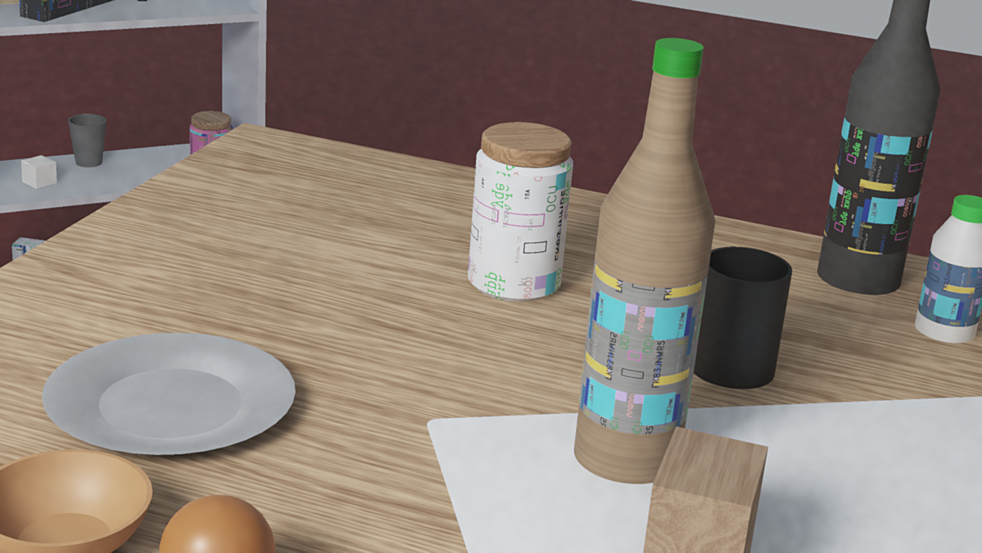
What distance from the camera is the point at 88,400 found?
1084mm

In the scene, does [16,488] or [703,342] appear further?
[703,342]

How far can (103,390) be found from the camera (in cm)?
110.3

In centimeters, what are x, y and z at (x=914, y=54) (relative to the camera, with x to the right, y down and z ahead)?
(35.8, -18.8, 128.8)

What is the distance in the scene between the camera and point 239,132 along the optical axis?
163.0 cm

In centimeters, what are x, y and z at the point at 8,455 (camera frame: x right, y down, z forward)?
(-32.5, 12.1, 102.4)

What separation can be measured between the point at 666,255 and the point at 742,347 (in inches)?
8.71

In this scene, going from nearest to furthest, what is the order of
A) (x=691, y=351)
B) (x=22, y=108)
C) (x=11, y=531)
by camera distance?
(x=11, y=531), (x=691, y=351), (x=22, y=108)

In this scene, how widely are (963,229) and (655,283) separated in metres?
0.396

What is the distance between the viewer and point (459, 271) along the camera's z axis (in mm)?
1346

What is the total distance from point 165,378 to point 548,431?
0.938 feet

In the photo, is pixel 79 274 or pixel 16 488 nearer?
pixel 16 488

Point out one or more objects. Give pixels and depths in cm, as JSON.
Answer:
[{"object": "jar", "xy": [520, 211], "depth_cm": 125.8}, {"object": "bottle", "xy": [954, 276], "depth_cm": 126.5}]

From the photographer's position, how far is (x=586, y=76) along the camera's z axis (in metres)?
4.700

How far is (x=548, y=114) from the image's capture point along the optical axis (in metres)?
4.335

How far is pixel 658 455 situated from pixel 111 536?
1.215ft

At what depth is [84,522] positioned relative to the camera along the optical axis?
954mm

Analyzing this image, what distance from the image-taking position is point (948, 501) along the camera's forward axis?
1.058m
